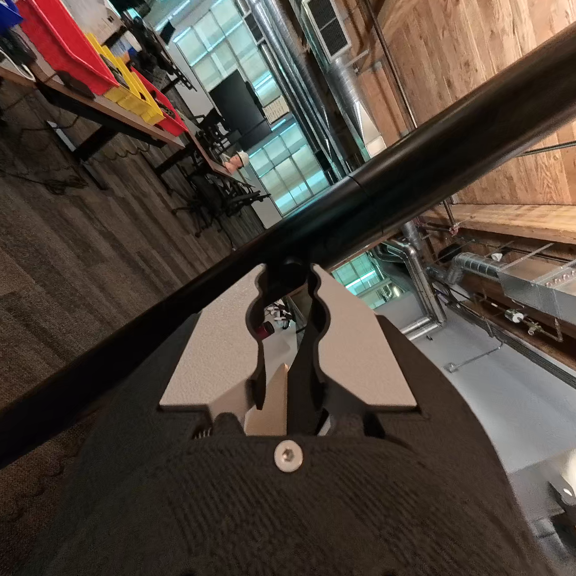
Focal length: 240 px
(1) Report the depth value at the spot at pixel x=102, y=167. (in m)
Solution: 2.182 meters.
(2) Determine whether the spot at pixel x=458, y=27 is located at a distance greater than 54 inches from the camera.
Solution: yep
